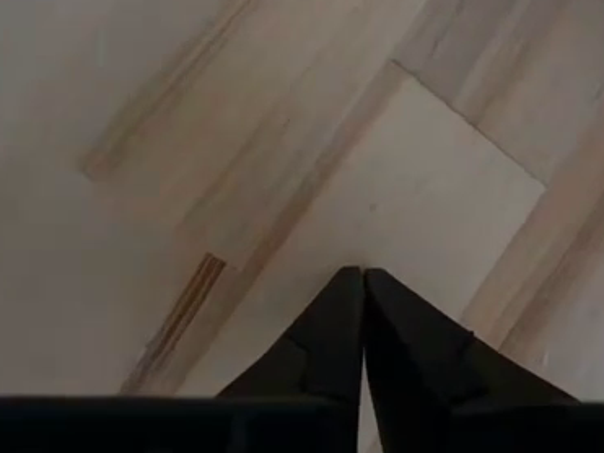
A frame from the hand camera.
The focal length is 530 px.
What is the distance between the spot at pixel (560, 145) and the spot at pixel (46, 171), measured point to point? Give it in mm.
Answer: 99 mm.
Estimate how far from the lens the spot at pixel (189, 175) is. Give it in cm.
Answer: 9.7 cm.
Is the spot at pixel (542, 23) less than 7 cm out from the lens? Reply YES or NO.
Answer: NO.
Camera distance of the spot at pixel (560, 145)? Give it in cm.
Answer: 10.6 cm.
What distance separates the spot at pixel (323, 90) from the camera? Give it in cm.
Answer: 9.7 cm.
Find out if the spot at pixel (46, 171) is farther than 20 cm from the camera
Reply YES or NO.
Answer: NO.
